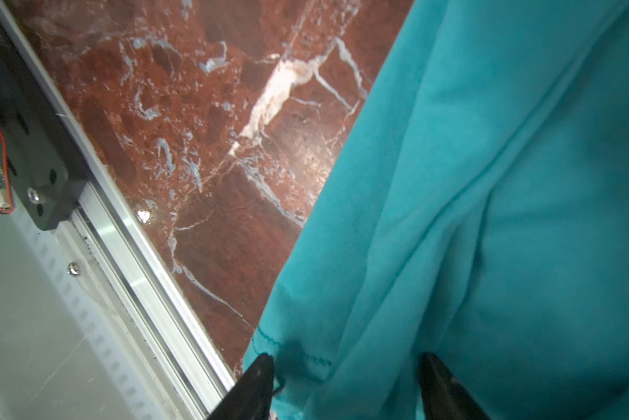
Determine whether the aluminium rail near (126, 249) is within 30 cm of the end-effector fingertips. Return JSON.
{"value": true}
